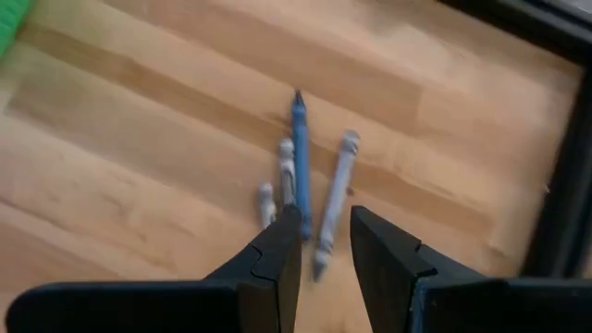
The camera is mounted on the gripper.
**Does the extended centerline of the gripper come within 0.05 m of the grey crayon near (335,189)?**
Yes

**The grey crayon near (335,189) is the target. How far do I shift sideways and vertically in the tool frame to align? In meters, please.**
0.010 m to the right, then 0.022 m down

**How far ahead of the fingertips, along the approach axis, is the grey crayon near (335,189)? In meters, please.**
Roughly 0.072 m

